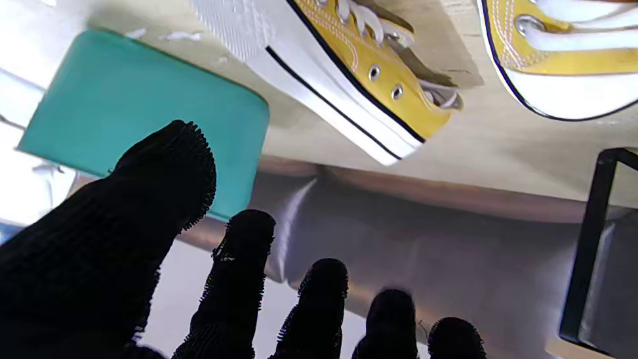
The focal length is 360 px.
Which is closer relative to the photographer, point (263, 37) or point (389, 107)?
point (263, 37)

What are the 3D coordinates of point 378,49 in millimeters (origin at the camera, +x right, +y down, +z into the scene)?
(32, -71, 202)

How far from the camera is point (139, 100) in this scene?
1.110ft

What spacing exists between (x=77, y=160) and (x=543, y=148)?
1.412ft

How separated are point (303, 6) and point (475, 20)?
0.108 meters

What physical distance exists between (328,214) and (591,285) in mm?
409

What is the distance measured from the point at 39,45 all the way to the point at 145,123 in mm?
300

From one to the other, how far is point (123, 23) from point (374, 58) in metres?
0.274

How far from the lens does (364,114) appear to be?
0.227 m

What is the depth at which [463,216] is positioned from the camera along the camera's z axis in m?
0.524

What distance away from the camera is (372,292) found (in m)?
0.562

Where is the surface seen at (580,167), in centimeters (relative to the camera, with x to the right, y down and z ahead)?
(24.6, -1.2, 36.7)

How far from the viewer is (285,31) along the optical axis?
0.530 ft

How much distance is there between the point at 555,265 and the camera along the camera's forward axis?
0.442m

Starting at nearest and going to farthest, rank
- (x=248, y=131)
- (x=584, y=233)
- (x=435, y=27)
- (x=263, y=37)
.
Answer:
(x=263, y=37) → (x=435, y=27) → (x=584, y=233) → (x=248, y=131)

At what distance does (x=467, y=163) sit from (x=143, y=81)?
1.238ft

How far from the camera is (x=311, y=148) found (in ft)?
2.051

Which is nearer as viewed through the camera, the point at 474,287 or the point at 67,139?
the point at 67,139

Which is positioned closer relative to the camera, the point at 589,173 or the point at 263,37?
the point at 263,37

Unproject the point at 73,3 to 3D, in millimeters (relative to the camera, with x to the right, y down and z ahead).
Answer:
(-241, -173, 327)

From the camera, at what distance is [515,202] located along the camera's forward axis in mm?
491

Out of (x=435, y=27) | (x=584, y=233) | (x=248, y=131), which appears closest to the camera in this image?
(x=435, y=27)

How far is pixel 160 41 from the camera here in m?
0.351
